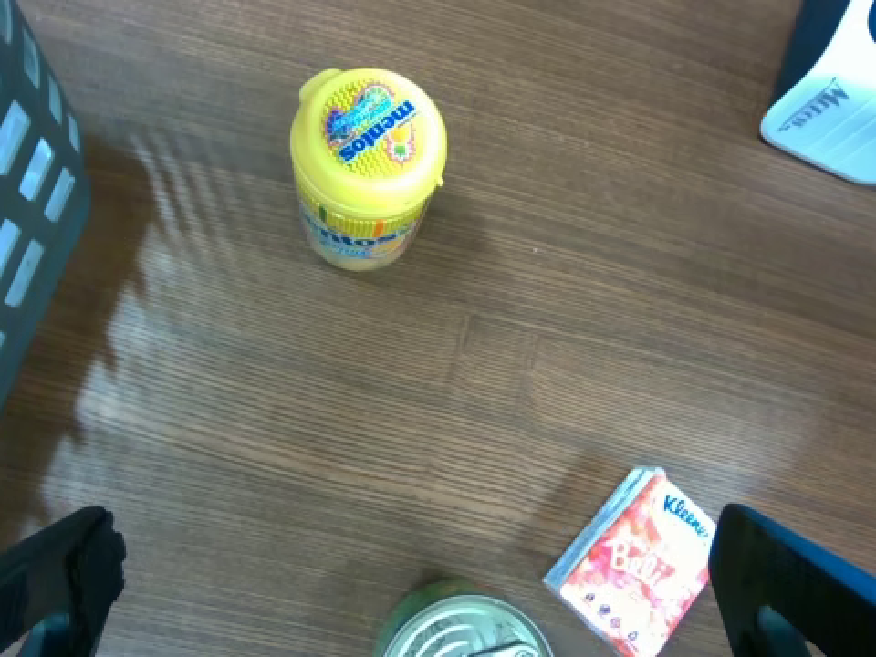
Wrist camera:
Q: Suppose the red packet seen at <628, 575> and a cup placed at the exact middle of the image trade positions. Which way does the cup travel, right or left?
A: Right.
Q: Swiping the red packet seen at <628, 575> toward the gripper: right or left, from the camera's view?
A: Left.
